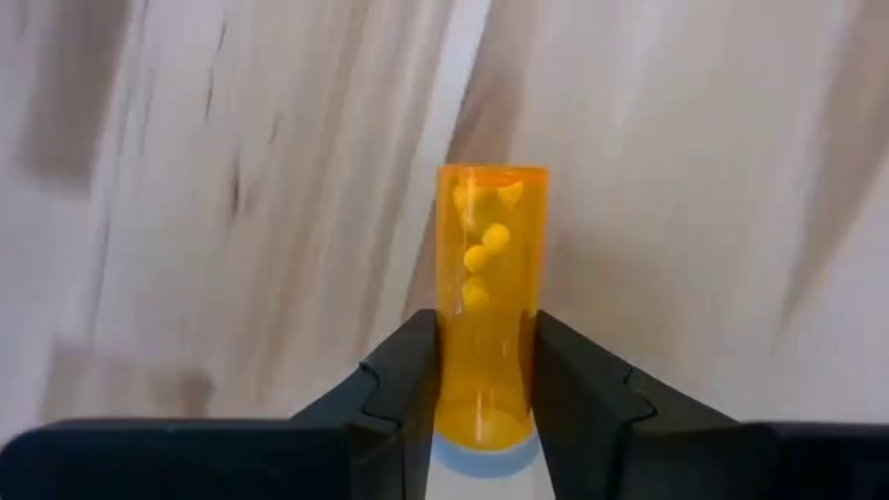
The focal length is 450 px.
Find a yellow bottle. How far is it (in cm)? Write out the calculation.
Position in the image: (492, 196)
Opposite edges: (440, 320), (534, 321)
Apparent size = sqrt((534 - 440)^2 + (321 - 320)^2) = 94 px
Real size ≈ 2.0 cm
Depth = focal length * real size / apparent size = 450 * 2.0 / 94 = 9.6 cm
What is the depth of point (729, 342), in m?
0.13
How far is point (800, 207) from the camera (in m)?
0.12
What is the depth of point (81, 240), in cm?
11.7
